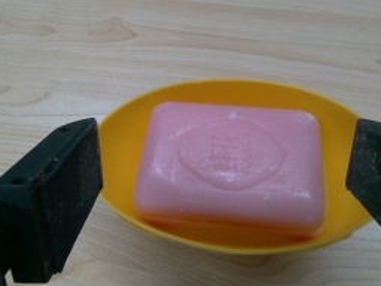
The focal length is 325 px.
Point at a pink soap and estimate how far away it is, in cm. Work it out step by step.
Position in the image: (229, 166)
Endpoints: (141, 156), (322, 176)
Size in pixels = √((322 - 141)² + (176 - 156)²) = 182 px
Real size ≈ 7.5 cm
Depth = focal length × real size / size in pixels = 325 × 7.5 / 182 = 13.4 cm
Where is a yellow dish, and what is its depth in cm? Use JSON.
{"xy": [126, 140], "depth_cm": 15.4}
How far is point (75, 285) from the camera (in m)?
0.17
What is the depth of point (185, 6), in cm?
25.7
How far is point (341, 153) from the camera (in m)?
0.14
